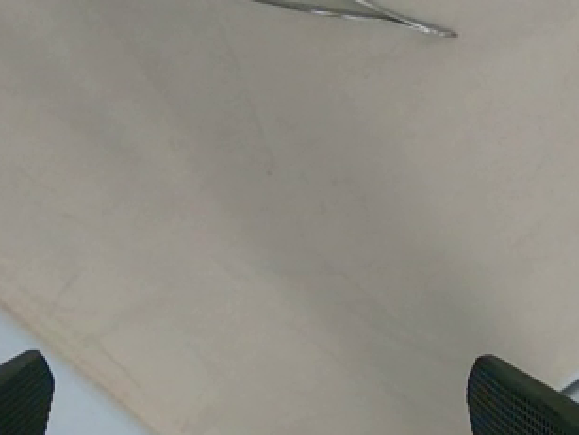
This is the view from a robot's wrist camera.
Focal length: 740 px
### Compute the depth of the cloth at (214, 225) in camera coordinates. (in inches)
About 12.1 in

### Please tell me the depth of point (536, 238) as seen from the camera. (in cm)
About 32.6 cm

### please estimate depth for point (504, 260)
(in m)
About 0.329 m

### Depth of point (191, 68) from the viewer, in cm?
About 28.4 cm

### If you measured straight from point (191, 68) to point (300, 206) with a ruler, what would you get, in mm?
About 72 mm

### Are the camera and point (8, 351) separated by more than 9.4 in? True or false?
True

